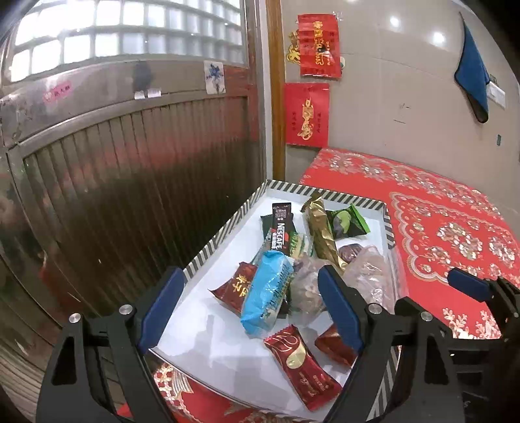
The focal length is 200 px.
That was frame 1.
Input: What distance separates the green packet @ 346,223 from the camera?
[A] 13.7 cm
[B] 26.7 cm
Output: B
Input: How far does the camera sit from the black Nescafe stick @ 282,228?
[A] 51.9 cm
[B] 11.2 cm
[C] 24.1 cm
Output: C
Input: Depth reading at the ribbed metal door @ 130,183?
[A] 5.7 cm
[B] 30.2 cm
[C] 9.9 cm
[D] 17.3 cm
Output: B
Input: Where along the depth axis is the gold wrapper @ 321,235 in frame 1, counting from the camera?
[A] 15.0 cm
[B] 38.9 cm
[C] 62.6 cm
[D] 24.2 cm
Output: D
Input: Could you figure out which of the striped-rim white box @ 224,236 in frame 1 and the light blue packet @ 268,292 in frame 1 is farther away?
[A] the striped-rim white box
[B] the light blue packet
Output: A
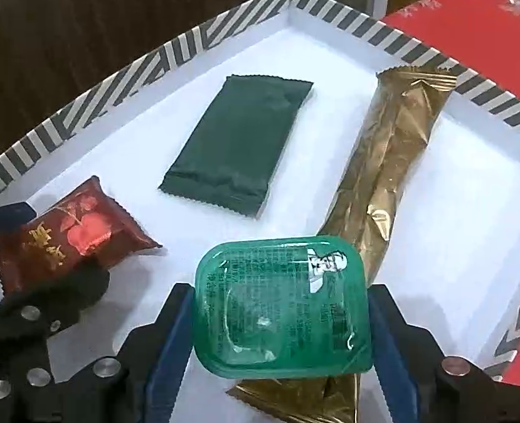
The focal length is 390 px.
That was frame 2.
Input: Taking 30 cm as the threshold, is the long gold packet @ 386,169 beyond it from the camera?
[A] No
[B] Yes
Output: A
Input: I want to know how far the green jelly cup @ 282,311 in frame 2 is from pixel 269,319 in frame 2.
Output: 0.5 cm.
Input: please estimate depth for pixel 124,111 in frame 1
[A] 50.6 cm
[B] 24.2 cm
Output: B
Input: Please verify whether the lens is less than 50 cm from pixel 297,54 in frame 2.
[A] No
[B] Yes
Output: B
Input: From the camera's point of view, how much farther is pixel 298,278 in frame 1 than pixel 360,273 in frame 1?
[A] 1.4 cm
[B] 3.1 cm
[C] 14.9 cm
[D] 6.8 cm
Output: B
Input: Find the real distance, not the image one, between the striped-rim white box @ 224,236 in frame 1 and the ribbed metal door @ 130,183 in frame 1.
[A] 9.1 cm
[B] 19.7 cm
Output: B
